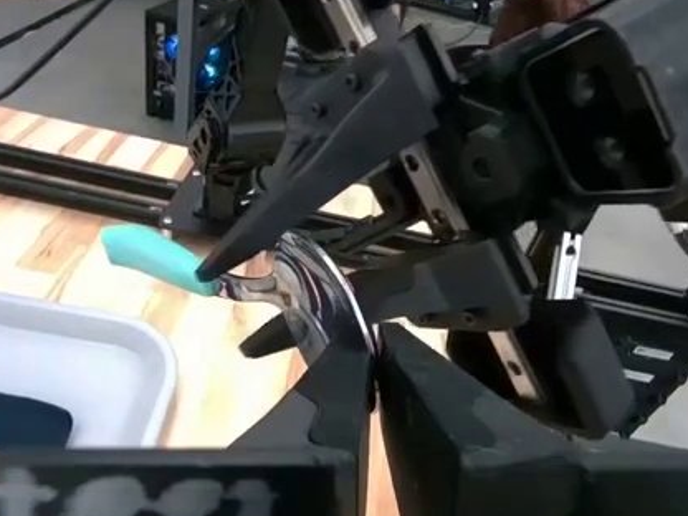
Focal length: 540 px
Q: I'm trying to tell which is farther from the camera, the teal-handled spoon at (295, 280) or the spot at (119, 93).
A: The spot at (119, 93) lies farther out.
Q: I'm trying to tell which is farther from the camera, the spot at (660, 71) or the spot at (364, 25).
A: The spot at (364, 25) lies farther out.
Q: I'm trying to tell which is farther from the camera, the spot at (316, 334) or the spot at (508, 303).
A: The spot at (508, 303) lies farther out.
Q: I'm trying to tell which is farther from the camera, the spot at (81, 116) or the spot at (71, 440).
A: The spot at (81, 116) lies farther out.
